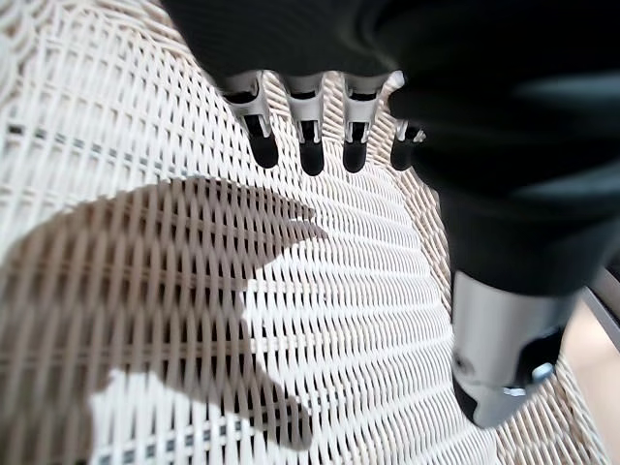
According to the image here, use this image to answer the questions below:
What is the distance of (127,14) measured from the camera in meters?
0.170

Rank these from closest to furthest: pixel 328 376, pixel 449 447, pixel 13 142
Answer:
pixel 13 142 → pixel 328 376 → pixel 449 447

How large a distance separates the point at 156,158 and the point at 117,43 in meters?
0.073

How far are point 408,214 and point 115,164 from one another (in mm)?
251

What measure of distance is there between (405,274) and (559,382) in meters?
0.133

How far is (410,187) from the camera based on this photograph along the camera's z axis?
1.037 ft

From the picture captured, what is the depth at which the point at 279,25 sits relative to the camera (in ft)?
0.205

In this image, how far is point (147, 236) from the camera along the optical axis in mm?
129

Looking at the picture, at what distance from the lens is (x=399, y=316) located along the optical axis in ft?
0.734

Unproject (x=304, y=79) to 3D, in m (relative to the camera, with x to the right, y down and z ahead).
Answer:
(-0.004, -0.059, 0.105)

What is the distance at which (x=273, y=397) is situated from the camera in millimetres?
137

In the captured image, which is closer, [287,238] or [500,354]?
[500,354]

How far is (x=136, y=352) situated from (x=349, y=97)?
126mm

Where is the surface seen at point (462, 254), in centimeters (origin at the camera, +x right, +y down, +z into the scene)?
(3.0, 0.1, 6.3)

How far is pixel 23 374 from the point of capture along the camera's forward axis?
0.089 m

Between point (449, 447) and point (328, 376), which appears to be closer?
point (328, 376)

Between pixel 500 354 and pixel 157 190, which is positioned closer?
pixel 500 354

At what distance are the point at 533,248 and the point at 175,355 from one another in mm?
119

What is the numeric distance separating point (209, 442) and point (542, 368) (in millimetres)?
109

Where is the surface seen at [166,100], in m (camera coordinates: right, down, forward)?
(-0.083, -0.083, 0.169)

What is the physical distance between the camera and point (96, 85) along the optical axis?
0.475 ft

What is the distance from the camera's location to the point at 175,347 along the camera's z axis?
0.118 m

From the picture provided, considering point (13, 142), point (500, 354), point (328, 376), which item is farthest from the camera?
point (328, 376)
